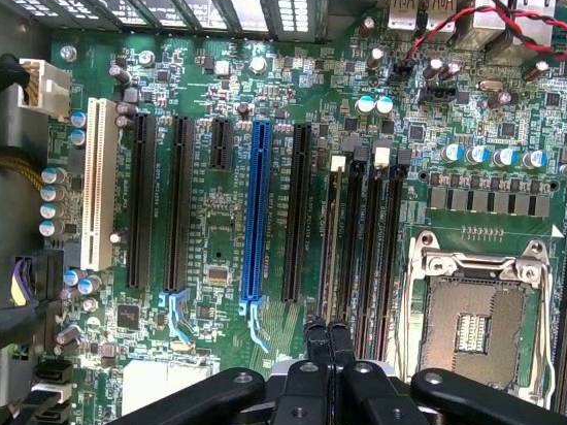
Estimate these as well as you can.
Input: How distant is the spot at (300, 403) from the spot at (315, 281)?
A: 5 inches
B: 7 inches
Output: A
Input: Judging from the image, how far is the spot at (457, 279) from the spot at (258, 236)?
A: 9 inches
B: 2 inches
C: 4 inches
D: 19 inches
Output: C
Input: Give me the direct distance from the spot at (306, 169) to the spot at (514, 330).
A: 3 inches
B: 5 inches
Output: B
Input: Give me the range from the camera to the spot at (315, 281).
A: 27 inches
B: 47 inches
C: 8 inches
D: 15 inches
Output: C
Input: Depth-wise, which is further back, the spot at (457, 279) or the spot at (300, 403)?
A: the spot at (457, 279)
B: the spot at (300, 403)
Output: A
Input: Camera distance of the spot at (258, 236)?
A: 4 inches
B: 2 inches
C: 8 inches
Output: C
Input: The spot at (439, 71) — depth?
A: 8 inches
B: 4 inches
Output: A
